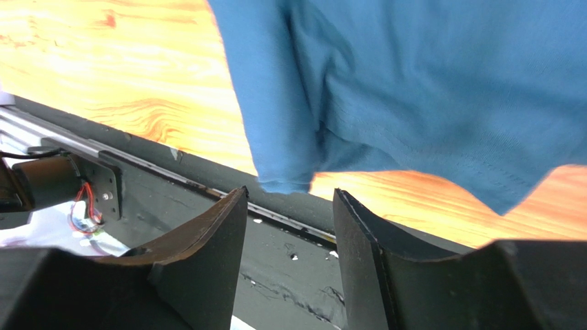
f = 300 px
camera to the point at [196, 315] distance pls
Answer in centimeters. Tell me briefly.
Relative to the camera, the point at [196, 315] sits at a depth of 7.4 centimeters.
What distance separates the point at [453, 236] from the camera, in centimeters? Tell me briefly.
In this image, the depth of the point at [453, 236] is roughly 17.7 centimeters.
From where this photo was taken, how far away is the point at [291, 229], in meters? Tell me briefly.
From the viewpoint of this photo, the point at [291, 229] is 0.243 meters away.
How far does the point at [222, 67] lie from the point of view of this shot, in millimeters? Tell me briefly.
Relative to the camera, the point at [222, 67] sits at a depth of 240 millimeters.
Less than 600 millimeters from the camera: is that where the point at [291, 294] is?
Yes.
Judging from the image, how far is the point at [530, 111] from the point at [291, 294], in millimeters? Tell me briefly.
From the point at [530, 111] to the point at [291, 294] it is 209 millimeters.
